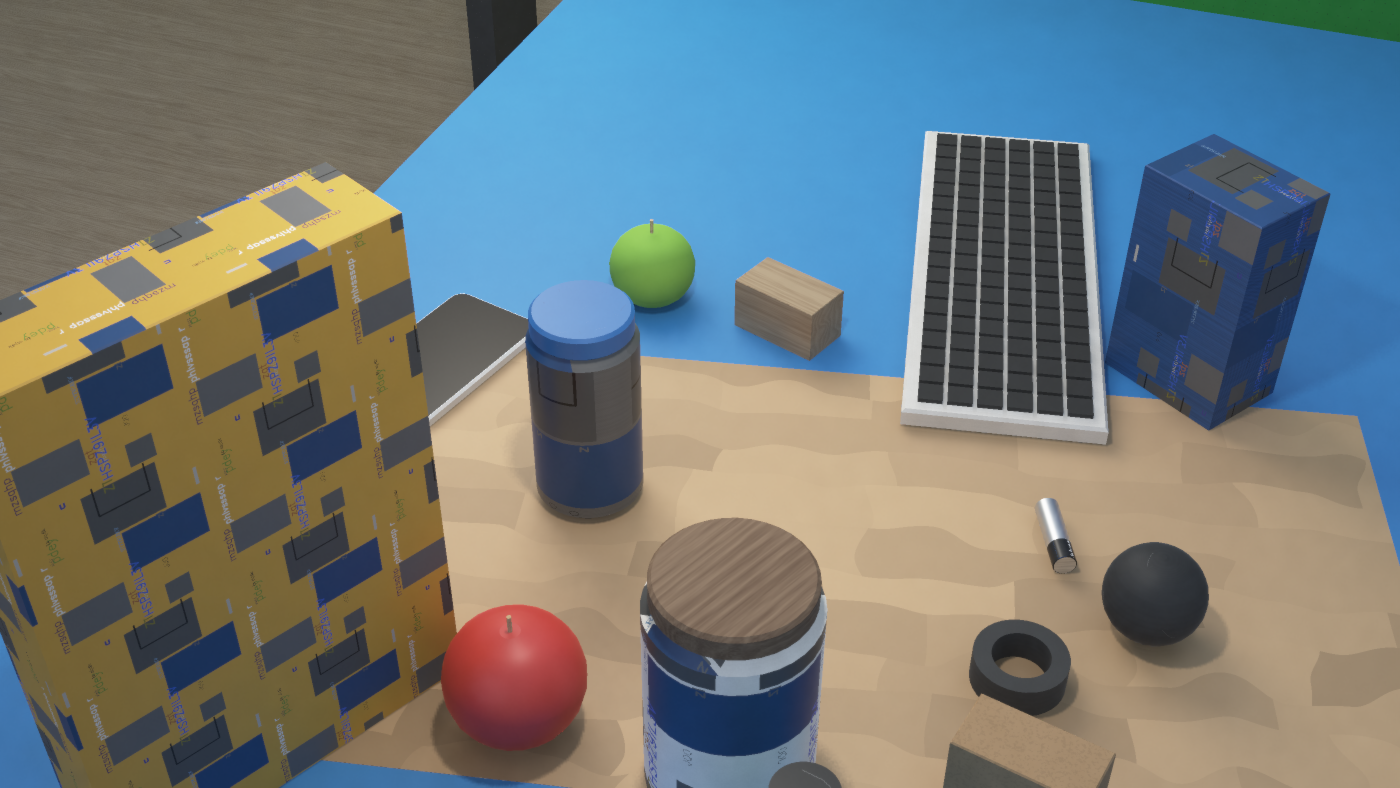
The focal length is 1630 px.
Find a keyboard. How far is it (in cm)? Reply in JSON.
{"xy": [1006, 292], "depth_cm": 114.2}
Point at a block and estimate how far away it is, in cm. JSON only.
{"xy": [788, 308], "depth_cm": 109.0}
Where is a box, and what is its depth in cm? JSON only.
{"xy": [1213, 278], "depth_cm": 99.5}
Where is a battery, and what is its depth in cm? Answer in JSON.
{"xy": [1055, 536], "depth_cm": 95.2}
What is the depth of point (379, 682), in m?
0.845
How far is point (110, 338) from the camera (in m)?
0.633
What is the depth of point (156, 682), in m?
0.732
